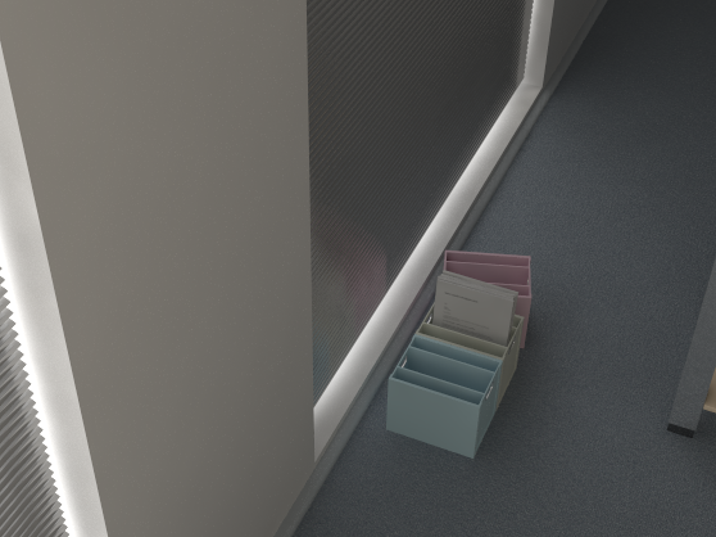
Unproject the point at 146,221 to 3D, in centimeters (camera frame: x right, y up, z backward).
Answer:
(-32, 7, -172)

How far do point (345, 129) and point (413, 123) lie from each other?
0.53 meters

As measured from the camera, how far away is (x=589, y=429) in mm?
3047

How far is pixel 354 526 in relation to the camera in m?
2.79

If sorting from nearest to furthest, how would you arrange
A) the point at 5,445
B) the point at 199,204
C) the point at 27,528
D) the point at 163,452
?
1. the point at 5,445
2. the point at 27,528
3. the point at 199,204
4. the point at 163,452

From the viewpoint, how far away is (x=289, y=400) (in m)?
2.56

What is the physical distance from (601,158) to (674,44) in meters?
0.91

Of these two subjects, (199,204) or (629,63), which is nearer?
(199,204)

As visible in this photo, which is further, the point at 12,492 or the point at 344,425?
the point at 344,425

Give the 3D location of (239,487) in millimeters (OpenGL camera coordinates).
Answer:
(-254, -468, -2411)

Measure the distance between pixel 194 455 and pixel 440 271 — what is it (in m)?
1.52

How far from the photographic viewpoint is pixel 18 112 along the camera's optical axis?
136 cm

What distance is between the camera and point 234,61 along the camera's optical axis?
186 centimetres

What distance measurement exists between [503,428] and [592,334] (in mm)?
471

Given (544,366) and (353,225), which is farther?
(544,366)

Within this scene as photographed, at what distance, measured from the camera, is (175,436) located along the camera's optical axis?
203cm

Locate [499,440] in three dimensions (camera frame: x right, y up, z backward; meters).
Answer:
(0.38, -0.45, -3.01)

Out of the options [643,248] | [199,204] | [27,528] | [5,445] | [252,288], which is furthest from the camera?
[643,248]

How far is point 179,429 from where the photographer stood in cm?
204

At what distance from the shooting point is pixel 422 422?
2956mm

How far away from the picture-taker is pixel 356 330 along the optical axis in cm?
314

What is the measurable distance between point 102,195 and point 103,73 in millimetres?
175

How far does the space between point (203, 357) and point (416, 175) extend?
1377 mm
